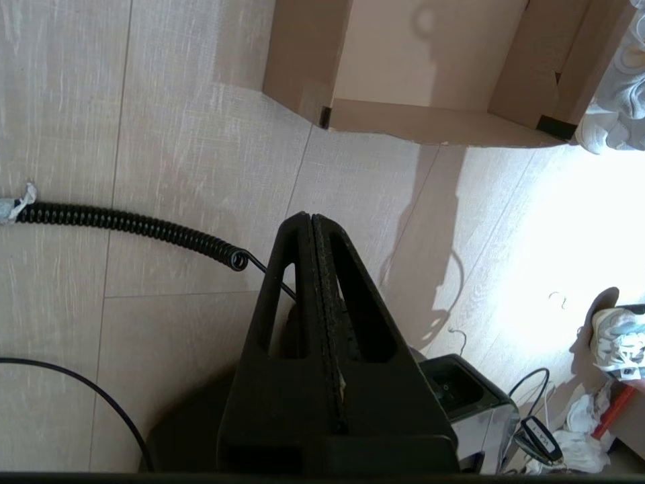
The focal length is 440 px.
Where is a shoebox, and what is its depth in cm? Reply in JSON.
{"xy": [428, 71], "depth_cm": 51.2}
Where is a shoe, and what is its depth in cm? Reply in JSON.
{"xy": [623, 325], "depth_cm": 100.8}
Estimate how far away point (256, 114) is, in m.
0.463
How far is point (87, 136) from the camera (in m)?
0.409
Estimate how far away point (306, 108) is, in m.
0.369
